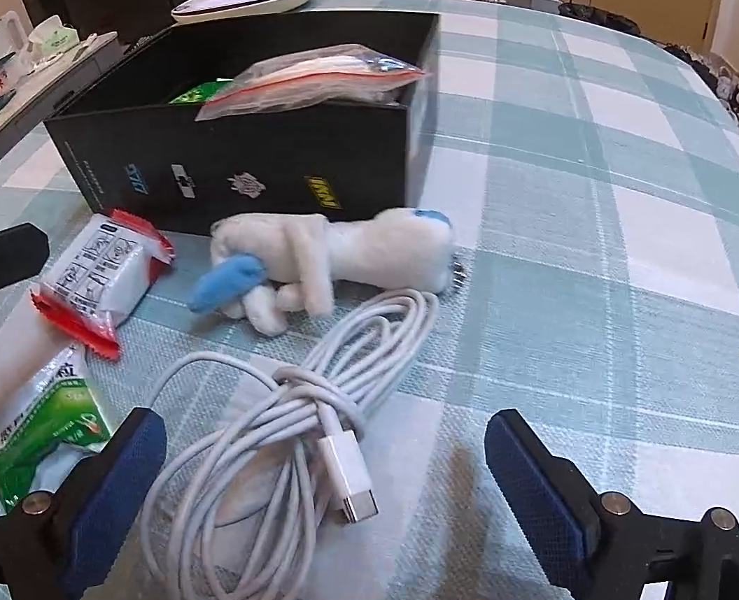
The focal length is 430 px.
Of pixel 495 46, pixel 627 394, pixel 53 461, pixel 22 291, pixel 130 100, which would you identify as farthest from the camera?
pixel 495 46

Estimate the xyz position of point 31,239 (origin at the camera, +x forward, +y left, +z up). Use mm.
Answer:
(111, 113, 21)

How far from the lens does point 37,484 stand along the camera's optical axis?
11.2cm

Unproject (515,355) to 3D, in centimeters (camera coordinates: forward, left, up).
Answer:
(15.4, -5.5, -2.1)

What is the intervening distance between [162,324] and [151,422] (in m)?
0.082

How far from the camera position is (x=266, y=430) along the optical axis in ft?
0.367

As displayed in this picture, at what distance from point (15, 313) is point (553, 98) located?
379 millimetres

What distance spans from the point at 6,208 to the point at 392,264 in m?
0.298

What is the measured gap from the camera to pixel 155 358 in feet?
0.516

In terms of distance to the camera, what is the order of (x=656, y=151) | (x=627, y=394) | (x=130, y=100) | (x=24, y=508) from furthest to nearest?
1. (x=656, y=151)
2. (x=130, y=100)
3. (x=627, y=394)
4. (x=24, y=508)

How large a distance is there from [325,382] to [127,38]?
2.713 metres

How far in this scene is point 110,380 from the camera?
151 mm

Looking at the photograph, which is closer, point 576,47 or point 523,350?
point 523,350

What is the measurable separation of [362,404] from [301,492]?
0.108 feet

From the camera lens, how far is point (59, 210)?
22.3cm

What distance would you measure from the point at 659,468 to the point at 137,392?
0.662 feet

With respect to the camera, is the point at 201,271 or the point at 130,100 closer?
the point at 201,271

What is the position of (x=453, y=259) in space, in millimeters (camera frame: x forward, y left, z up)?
(183, -36, 17)

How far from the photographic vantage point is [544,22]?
1.324 ft

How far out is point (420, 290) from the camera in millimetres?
156

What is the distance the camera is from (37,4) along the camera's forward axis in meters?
1.695

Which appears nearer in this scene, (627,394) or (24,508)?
(24,508)

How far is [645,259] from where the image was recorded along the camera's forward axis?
0.181m
